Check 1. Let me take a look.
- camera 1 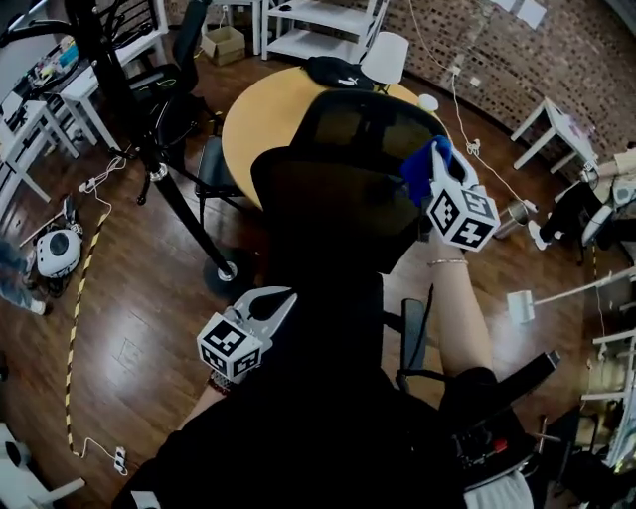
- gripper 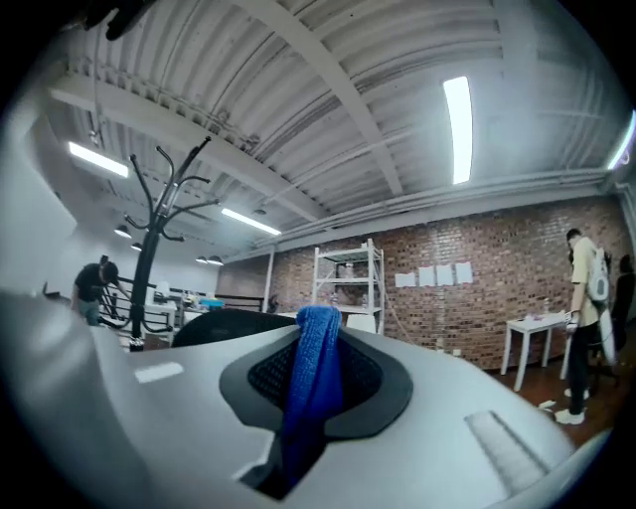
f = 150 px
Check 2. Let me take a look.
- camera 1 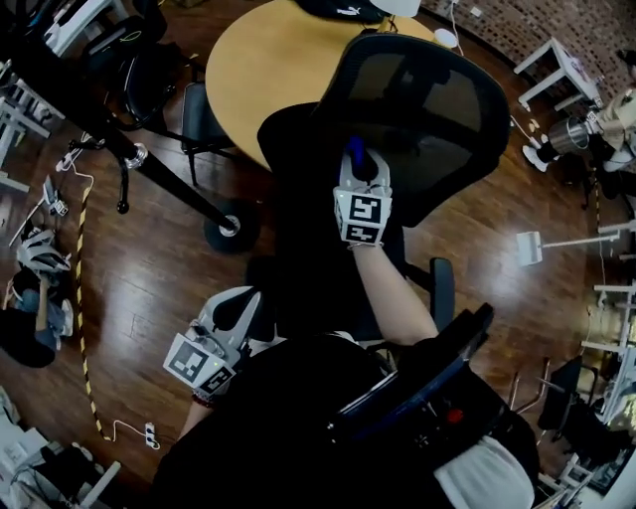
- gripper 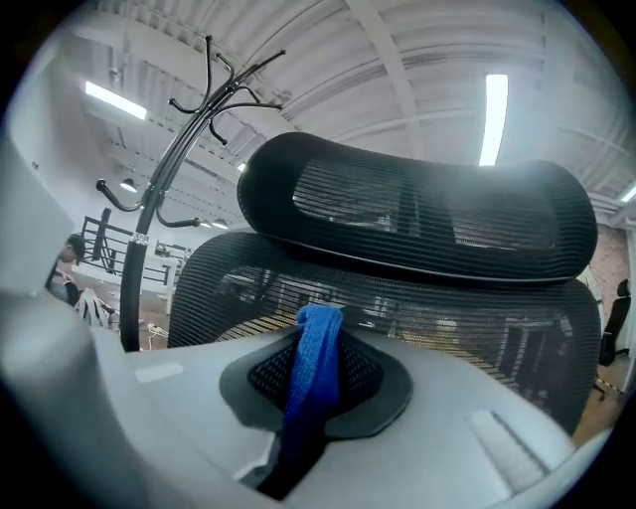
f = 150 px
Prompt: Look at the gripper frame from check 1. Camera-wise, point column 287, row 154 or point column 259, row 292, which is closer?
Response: point column 287, row 154

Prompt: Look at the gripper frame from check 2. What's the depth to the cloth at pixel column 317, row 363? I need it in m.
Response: 0.08

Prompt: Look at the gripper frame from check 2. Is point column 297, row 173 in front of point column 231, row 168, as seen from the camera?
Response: Yep.

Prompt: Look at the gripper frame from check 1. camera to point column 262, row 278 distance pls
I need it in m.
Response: 4.53

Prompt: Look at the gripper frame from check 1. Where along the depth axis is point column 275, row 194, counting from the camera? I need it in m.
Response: 2.30

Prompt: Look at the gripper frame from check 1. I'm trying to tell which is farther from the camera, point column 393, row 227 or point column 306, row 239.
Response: point column 306, row 239

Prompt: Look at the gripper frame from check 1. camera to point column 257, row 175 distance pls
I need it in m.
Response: 1.99

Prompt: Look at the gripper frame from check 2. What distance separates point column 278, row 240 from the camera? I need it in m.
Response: 0.15

